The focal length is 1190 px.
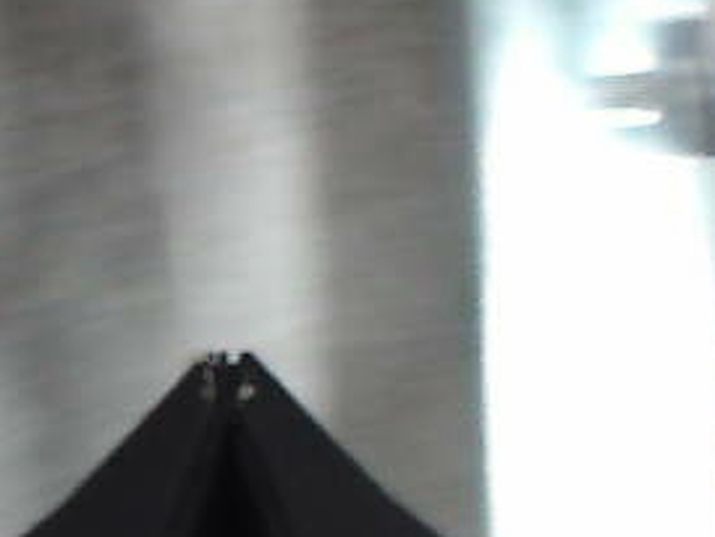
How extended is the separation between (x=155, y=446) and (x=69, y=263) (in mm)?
47

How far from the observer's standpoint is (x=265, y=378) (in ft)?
0.41

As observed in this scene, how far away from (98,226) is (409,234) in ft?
0.16

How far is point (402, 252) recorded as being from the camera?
0.576 ft

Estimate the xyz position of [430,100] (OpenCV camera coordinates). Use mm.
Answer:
(11, -24, 172)

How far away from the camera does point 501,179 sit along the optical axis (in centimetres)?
17.8

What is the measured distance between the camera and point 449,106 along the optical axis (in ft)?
0.57

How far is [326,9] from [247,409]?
66 millimetres

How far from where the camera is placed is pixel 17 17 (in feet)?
0.44

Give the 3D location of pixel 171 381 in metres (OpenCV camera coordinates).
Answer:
(-0.025, 0.015, 0.159)

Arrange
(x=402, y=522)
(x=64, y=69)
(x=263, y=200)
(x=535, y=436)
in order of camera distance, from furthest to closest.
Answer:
(x=535, y=436) > (x=263, y=200) > (x=64, y=69) > (x=402, y=522)

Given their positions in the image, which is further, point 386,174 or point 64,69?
point 386,174

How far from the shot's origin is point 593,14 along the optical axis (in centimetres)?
17.9

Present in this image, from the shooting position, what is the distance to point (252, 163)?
158 millimetres

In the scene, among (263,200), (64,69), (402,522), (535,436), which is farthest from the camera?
(535,436)

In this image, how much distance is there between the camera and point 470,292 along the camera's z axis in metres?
0.18

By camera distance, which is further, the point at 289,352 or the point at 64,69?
the point at 289,352

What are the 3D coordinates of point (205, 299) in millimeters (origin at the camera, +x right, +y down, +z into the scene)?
(-20, 4, 159)

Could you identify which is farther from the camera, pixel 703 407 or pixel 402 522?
pixel 703 407

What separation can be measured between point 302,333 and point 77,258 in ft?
0.12

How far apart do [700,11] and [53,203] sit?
4.27 inches

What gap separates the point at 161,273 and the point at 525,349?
0.06m

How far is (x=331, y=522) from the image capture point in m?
0.09
